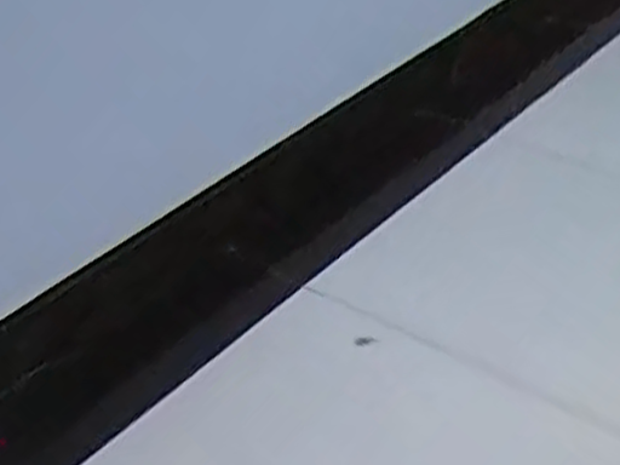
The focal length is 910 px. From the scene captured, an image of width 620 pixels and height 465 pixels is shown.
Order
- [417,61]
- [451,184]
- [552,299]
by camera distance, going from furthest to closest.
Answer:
1. [417,61]
2. [451,184]
3. [552,299]

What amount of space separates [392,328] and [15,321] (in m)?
0.54

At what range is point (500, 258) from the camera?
1472 mm

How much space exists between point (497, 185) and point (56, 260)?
817 millimetres

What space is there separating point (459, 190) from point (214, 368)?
584 mm

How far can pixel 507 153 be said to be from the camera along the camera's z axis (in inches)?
67.83

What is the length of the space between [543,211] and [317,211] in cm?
36.1

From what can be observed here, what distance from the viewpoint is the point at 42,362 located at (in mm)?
1114

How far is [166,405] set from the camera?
114.3cm

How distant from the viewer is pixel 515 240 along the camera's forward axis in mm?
1514

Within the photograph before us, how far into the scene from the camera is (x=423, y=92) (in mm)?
1860

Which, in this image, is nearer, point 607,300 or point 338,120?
point 607,300

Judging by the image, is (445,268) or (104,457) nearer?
(104,457)

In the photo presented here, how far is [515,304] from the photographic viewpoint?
55.03 inches

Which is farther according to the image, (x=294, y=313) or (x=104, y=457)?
(x=294, y=313)

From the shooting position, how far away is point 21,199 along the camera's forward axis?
0.96 meters

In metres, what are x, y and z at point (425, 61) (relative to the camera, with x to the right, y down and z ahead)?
(0.209, -0.323, 1.824)

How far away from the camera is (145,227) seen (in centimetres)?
124.9

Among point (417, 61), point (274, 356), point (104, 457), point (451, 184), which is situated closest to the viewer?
point (104, 457)

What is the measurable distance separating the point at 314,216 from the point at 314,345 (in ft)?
1.31

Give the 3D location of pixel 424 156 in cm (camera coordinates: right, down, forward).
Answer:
(22.3, -15.2, 194.5)

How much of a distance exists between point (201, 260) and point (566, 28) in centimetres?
143.5

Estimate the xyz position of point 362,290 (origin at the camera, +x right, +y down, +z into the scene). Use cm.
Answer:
(7.3, 8.6, 138.2)
